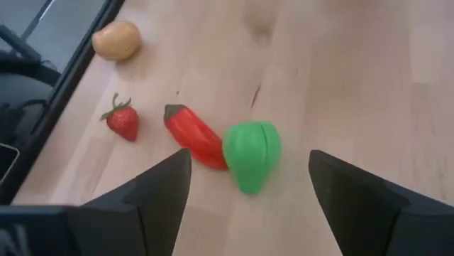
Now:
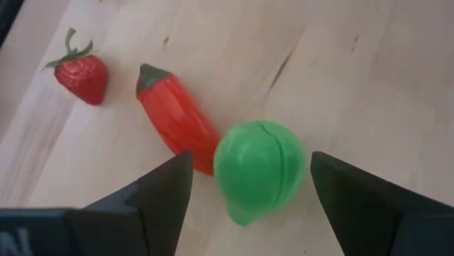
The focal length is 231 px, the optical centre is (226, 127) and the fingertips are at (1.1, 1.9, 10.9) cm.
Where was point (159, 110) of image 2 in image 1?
[180, 129]
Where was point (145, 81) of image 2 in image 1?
[170, 113]
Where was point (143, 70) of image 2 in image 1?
[167, 108]
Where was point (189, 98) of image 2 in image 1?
[199, 119]
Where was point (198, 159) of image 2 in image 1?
[213, 160]
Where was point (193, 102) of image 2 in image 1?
[202, 121]
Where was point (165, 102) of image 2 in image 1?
[184, 123]
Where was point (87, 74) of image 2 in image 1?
[129, 118]
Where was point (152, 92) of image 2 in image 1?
[175, 117]
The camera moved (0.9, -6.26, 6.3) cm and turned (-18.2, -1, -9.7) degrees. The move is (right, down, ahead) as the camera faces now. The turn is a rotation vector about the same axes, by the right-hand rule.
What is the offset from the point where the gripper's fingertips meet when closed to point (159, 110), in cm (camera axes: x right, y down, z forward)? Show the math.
In image 1: (180, 129)
Lens distortion: small
With the camera's turn undone = (180, 129) rotated by (18.2, 1, 9.7) degrees = (189, 46)
Disparity in y = 46 - 110 = -64 px
Pixels from centre = 46 - 127 = -81 px
Depth = (focal length * move down - pixels from centre * move ahead) / disparity = (231 * (-6.26) - (-81) * 6.3) / (-64) = (-1446.06 - (-510.3)) / (-64) = -935.76 / (-64) = 14.6 cm
Right of the camera = (x - centre x) * depth / focal length = (159 - 226) * 14.6 / 231 = -4.2 cm
Down from the camera = (y - centre y) * depth / focal length = (110 - 127) * 14.6 / 231 = -1.1 cm
Offset = (right, down, depth) - fingertips = (-4.2, -1.1, 14.6) - (1.1, 1.9, 10.9) = (-5.3, -3.0, 3.7) cm
Between the fingers? no
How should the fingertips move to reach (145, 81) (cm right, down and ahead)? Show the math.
In image 1: (170, 113)
Lens distortion: small
With the camera's turn undone = (170, 113) rotated by (18.2, 1, 9.7) degrees = (180, 26)
Disparity in y = 26 - 81 = -55 px
Pixels from centre = 26 - 127 = -101 px
Depth = (focal length * move down - pixels from centre * move ahead) / disparity = (231 * (-6.26) - (-101) * 6.3) / (-55) = (-1446.06 - (-636.3)) / (-55) = -809.76 / (-55) = 14.7 cm
Right of the camera = (x - centre x) * depth / focal length = (145 - 226) * 14.7 / 231 = -5.2 cm
Down from the camera = (y - centre y) * depth / focal length = (81 - 127) * 14.7 / 231 = -2.9 cm
Offset = (right, down, depth) - fingertips = (-5.2, -2.9, 14.7) - (1.1, 1.9, 10.9) = (-6.3, -4.8, 3.8) cm
Between the fingers? no
